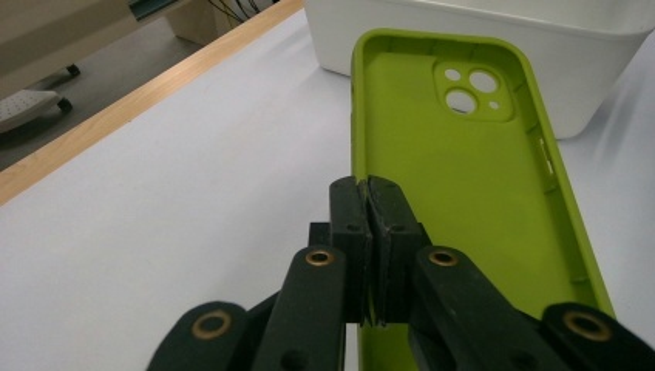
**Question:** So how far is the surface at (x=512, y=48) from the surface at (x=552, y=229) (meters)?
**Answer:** About 0.080 m apart.

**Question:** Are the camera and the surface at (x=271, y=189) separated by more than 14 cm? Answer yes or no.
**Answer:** Yes

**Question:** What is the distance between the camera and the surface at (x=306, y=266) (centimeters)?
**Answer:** It's roughly 6.8 cm from the lens.

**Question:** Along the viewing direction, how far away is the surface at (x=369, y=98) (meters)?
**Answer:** Depth: 0.128 m.

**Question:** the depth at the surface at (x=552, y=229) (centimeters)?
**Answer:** About 10.0 cm.

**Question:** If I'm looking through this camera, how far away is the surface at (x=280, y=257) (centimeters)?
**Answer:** It's 23.8 cm away.

